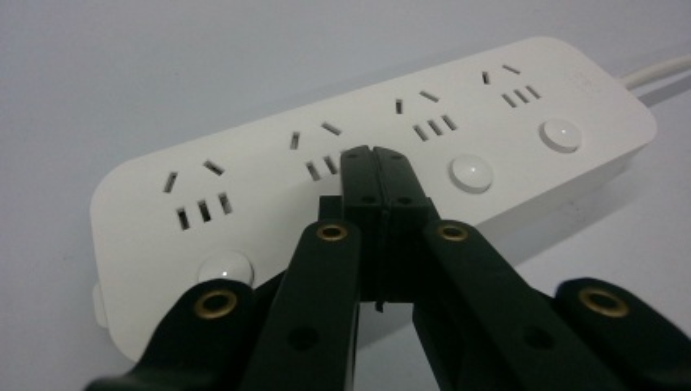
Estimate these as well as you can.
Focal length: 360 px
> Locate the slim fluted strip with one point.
I can't find the slim fluted strip in this picture.
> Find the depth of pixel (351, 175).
~0.094 metres
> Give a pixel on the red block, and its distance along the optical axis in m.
I can't tell, because I don't see any red block.
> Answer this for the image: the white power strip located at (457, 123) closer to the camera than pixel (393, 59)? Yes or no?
yes
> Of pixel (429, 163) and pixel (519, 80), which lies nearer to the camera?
pixel (429, 163)
